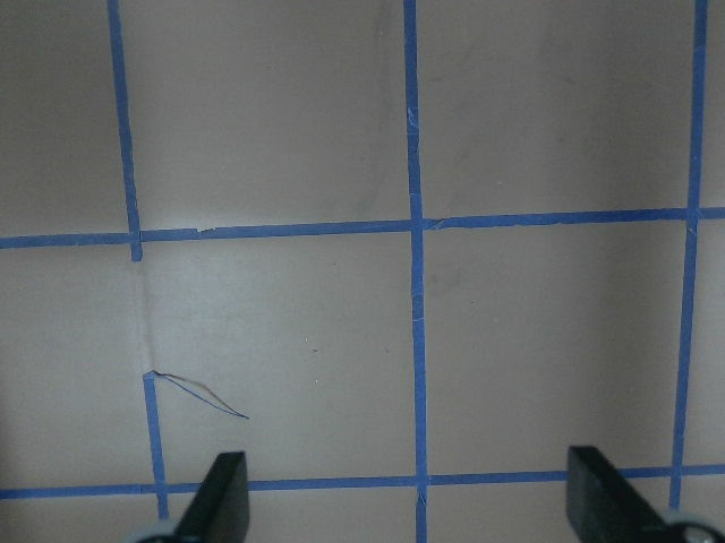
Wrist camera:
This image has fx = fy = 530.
Let me know the depth of the point at <598, 276>. [m] Number only. 0.463
does the camera sit more than 1m from the point at <684, 169> No.
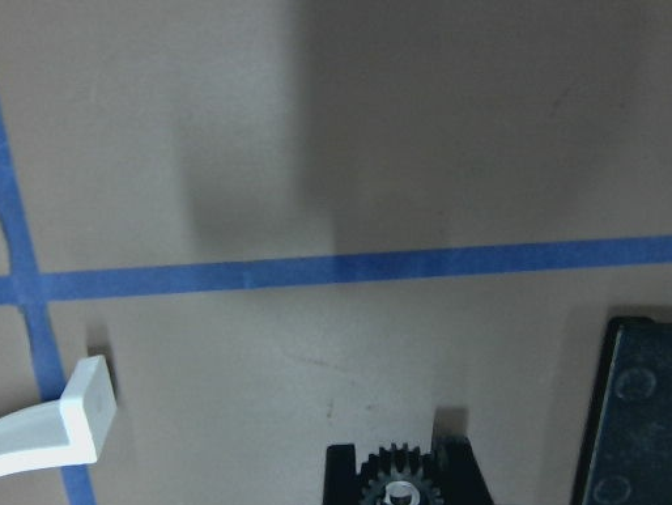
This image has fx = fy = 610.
Let me know the depth of the point at <564, 331>. [m] Number only. 0.208
does the camera sit more than 0.1m from the point at <22, 462> Yes.
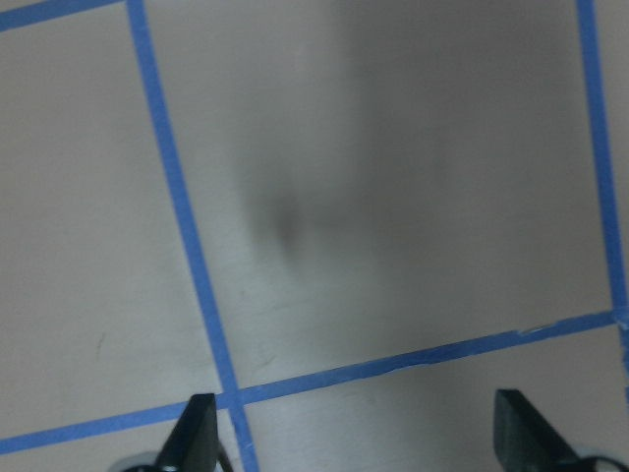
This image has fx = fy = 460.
Let me know the depth of the point at <147, 385>. [m] Number only. 0.277
does the camera sit more than 0.1m from the point at <546, 168> Yes.
